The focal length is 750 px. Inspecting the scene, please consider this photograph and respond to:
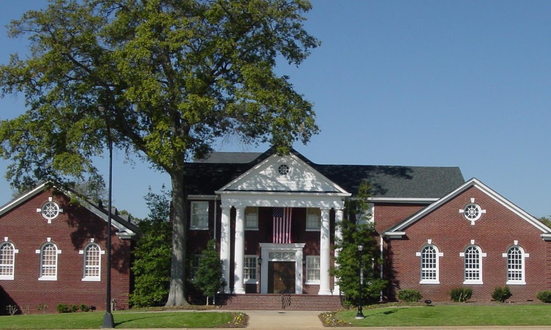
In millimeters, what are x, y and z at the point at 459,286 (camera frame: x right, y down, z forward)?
(10095, 6690, 41000)

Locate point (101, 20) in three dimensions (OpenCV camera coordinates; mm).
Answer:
(-8507, -7042, 36406)

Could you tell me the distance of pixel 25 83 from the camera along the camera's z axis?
119 feet

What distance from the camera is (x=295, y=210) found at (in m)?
43.3

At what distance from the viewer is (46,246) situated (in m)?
41.2

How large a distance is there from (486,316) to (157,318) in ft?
43.8

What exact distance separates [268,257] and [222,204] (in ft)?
14.9

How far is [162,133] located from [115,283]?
9.87 m

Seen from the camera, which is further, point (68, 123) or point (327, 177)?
point (327, 177)

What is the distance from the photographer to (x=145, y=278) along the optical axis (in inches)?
1576

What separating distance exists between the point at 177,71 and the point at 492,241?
1956 centimetres

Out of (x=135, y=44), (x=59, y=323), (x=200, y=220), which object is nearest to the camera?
(x=59, y=323)

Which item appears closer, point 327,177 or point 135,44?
point 135,44

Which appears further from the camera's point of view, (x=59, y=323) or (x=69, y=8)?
(x=69, y=8)

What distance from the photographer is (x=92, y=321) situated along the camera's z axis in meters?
30.0

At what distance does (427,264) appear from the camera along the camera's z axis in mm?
41438

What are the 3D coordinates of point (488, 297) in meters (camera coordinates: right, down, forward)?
(11.65, 7.26, 40.81)

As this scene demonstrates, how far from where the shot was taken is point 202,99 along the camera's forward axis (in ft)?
114

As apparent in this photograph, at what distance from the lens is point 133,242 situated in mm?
41750

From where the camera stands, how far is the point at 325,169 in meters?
46.5

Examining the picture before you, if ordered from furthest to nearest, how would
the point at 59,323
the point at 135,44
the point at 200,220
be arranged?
1. the point at 200,220
2. the point at 135,44
3. the point at 59,323

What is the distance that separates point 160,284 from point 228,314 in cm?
886

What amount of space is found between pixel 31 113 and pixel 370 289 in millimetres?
19452
